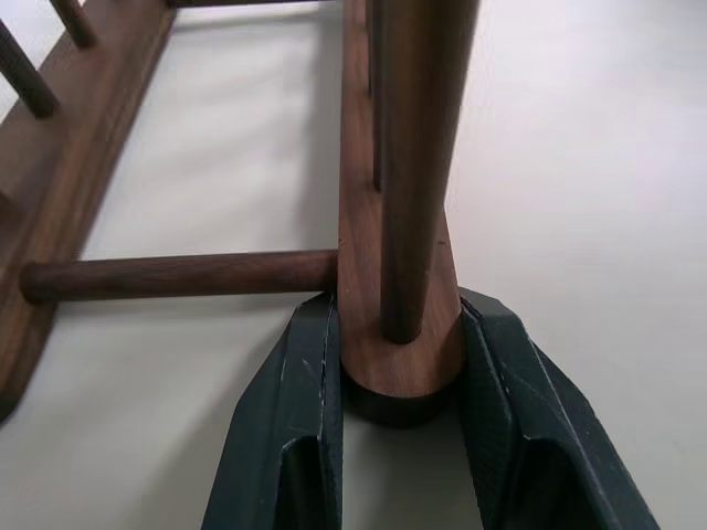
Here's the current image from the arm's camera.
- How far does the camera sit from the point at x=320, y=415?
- 2.4 inches
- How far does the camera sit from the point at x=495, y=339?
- 2.9 inches
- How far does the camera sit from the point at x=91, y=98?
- 5.4 inches
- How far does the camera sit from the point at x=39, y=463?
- 3.4 inches
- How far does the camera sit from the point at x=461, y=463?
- 3.3 inches
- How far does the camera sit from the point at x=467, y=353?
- 3.1 inches
